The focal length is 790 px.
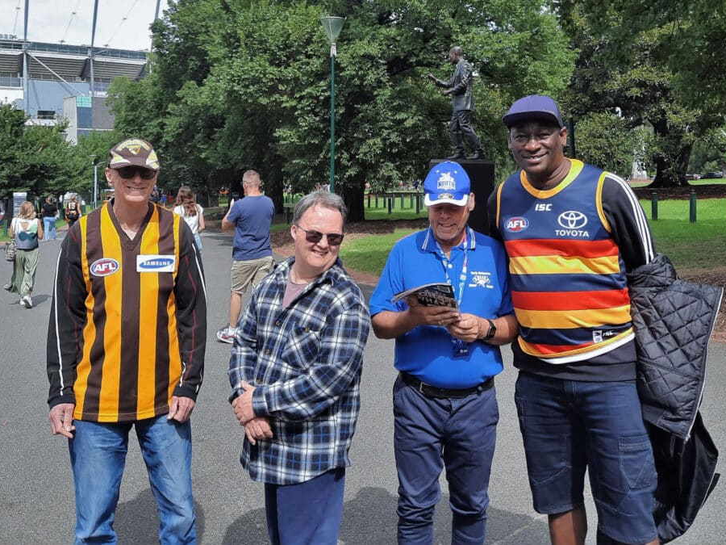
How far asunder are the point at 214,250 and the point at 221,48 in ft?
28.5

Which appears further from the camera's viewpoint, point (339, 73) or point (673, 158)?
point (673, 158)

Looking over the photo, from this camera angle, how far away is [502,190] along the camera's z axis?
3.07 metres

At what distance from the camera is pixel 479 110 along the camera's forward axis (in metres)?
27.7

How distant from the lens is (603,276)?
2.80 meters

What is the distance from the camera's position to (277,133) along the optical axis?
84.2 ft

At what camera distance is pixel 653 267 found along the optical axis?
2.82 meters

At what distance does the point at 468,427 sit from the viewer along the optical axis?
303 centimetres

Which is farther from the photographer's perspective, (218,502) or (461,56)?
(461,56)

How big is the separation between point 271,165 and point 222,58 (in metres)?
5.05

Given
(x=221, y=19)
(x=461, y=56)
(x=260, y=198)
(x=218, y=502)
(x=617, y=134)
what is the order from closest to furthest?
(x=218, y=502), (x=260, y=198), (x=461, y=56), (x=221, y=19), (x=617, y=134)

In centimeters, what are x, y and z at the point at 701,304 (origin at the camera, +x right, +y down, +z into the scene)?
(119, 11, 276)

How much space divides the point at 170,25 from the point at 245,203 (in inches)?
1360

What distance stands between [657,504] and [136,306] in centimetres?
209

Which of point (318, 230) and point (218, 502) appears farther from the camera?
point (218, 502)

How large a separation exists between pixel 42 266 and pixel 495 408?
747 inches

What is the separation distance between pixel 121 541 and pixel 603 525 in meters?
2.38

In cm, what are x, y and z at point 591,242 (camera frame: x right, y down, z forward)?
(81, -11, 278)

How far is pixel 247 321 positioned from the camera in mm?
2829

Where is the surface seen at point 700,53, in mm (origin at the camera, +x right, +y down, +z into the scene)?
(5183, -3357, 12033)

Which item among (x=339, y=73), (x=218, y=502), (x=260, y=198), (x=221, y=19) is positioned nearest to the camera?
(x=218, y=502)

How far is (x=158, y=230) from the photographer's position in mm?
3110

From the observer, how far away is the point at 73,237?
9.95ft
